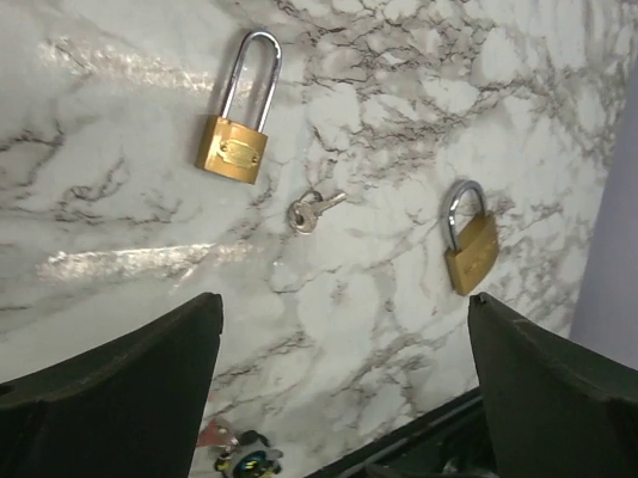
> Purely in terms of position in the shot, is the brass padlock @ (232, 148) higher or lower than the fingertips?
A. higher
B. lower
A
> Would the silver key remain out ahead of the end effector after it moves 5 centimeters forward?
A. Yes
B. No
A
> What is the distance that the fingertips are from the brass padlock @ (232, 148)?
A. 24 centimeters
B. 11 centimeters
B
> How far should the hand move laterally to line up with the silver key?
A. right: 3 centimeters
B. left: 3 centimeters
B
